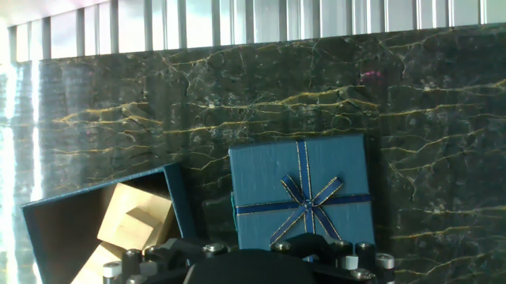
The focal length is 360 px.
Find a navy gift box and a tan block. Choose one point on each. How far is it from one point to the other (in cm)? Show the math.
Navy gift box: at (301, 186), depth ≈ 38.7 cm
Tan block: at (130, 198), depth ≈ 35.8 cm
Offset in the image plane ≈ 17.5 cm
Depth offset = 38.7 - 35.8 = 2.9 cm
Total distance = √(offset in the image plane² + depth offset²) = √(17.5² + 2.9²) = 17.7 cm
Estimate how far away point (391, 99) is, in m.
0.424
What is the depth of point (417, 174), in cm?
42.4
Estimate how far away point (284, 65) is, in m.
0.422
